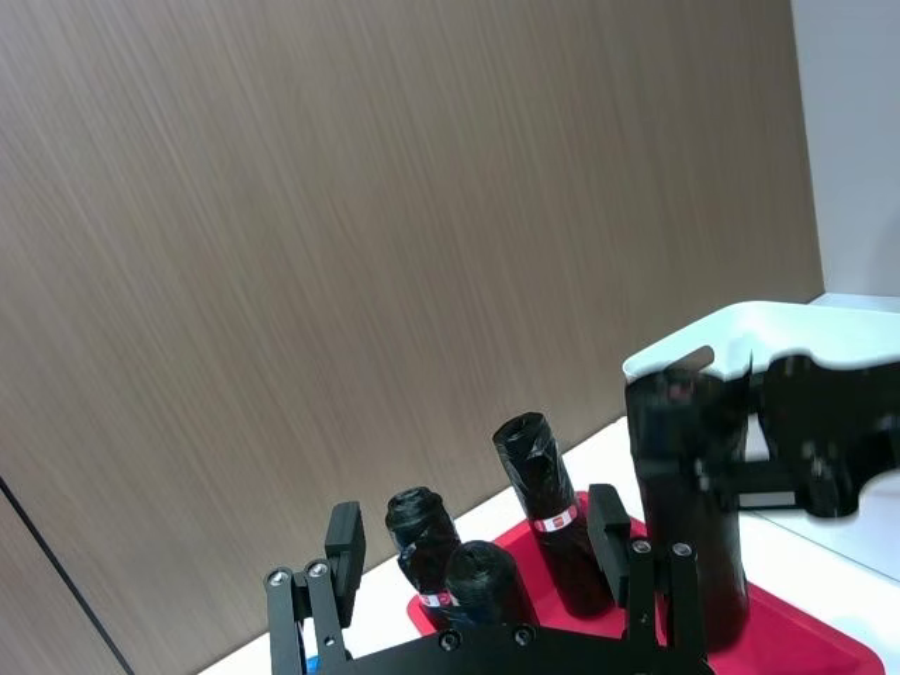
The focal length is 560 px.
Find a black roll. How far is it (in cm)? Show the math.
Position in the image: (485, 584)
Opposite edges: (455, 601), (519, 575)
Size in the image = sqrt((519 - 455)^2 + (601 - 575)^2) = 69 px
Actual size ≈ 3.5 cm
Depth = focal length * actual size / size in the image = 560 * 3.5 / 69 = 28.4 cm
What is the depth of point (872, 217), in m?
0.739
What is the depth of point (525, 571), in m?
0.461
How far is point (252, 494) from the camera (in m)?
0.517
